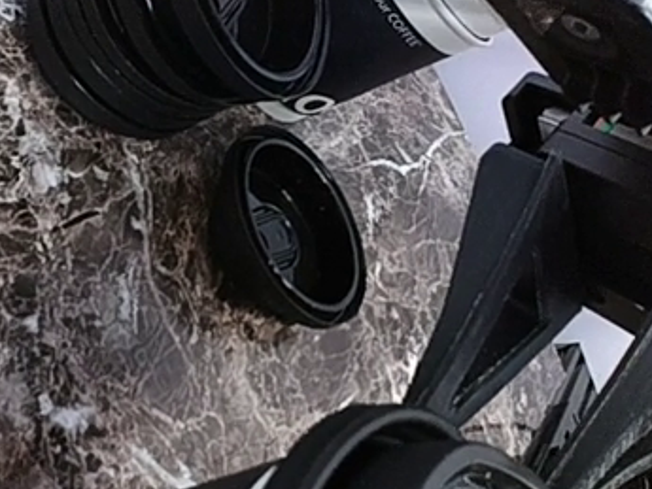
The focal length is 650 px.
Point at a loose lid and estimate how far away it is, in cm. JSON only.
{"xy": [295, 227], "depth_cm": 29.5}
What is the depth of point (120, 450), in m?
0.192
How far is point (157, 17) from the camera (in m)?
0.171
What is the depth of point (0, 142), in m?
0.194
